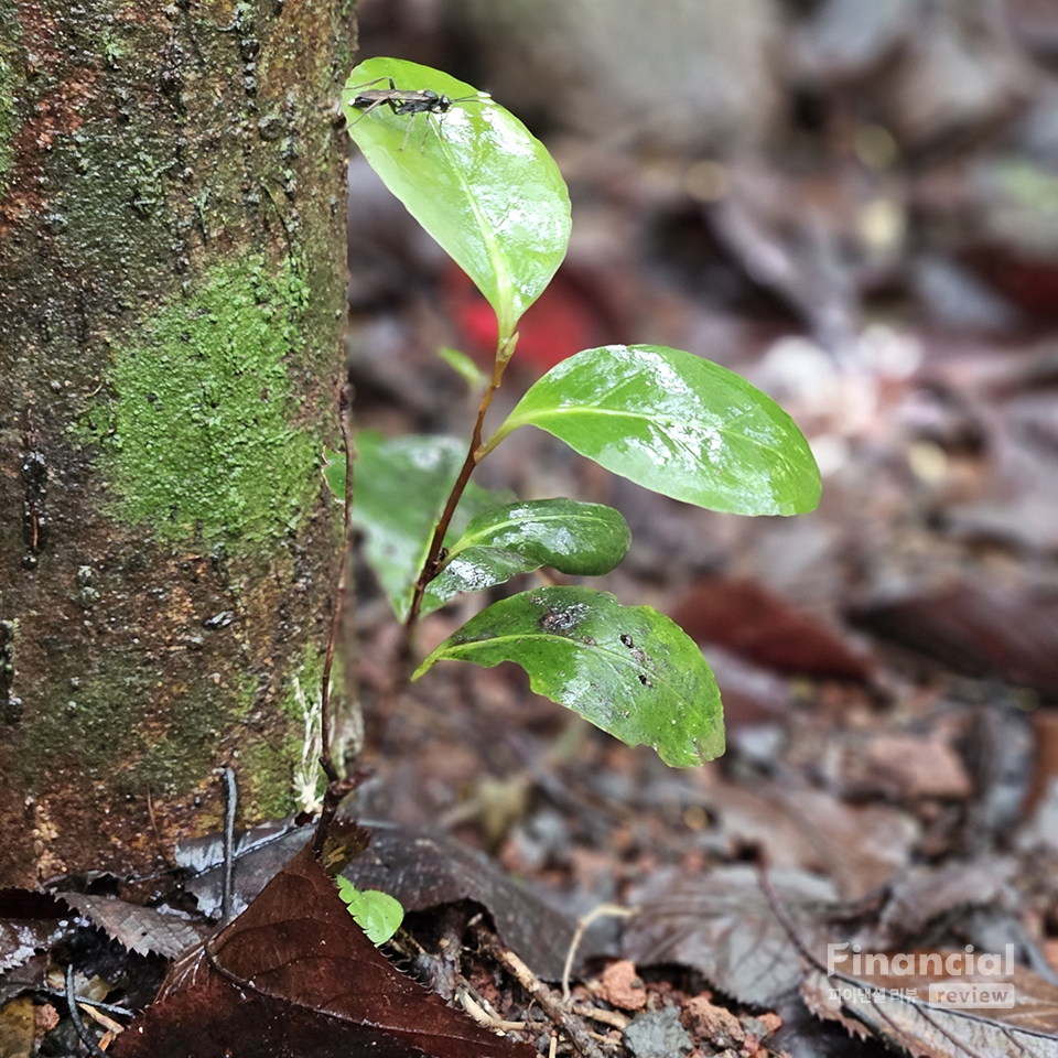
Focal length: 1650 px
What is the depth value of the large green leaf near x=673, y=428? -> About 342 millimetres.
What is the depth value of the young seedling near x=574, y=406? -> About 346 millimetres.
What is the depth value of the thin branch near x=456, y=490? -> About 352 millimetres.
